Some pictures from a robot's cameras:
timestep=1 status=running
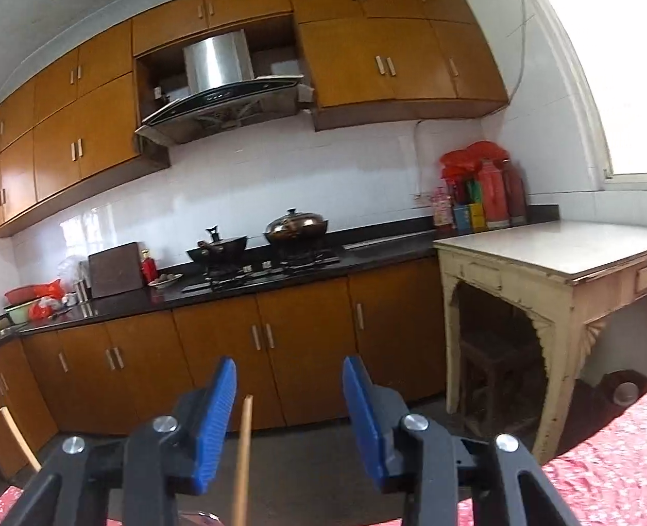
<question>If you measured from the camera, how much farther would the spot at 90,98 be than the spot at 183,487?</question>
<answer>3.9 ft</answer>
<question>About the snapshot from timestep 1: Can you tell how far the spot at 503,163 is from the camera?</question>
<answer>5.0 ft</answer>
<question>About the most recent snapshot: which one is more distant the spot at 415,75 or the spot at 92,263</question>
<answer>the spot at 92,263</answer>
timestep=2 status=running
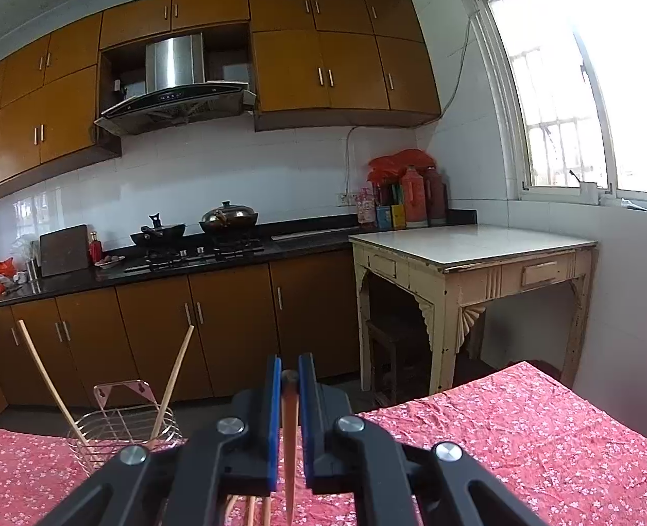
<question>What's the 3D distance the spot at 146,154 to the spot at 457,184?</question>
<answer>6.3 ft</answer>
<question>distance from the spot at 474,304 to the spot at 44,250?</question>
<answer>7.8 ft</answer>
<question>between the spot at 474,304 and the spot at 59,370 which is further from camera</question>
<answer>the spot at 59,370</answer>
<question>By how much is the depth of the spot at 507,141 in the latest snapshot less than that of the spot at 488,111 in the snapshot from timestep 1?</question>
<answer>0.9 ft</answer>
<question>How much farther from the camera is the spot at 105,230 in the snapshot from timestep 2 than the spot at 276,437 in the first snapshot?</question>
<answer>1.2 ft</answer>
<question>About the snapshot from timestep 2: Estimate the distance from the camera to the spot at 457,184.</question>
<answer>5.9 ft</answer>
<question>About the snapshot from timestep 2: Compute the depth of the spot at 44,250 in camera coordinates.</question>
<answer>5.0 ft</answer>
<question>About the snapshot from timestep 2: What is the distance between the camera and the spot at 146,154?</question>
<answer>5.6 ft</answer>
